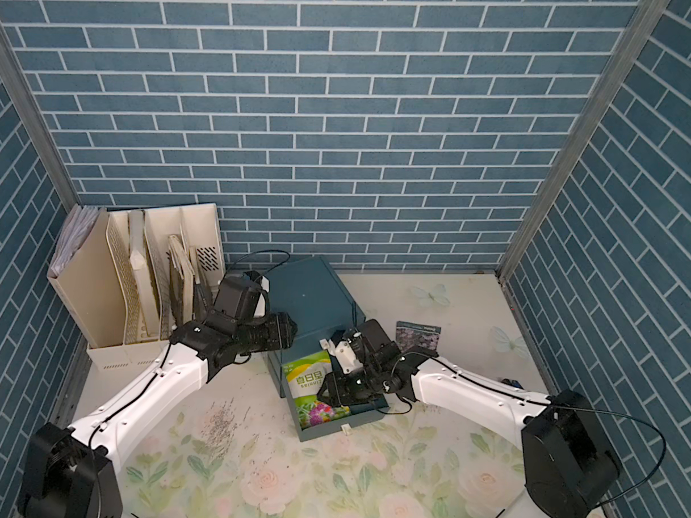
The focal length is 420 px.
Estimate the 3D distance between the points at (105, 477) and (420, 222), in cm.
98.8
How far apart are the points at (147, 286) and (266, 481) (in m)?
0.50
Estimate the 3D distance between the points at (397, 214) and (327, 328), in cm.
46.4
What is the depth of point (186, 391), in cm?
55.1
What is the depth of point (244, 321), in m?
0.65
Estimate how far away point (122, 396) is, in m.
0.49
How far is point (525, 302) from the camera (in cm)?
118.7
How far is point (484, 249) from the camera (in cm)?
122.4
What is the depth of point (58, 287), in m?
0.81
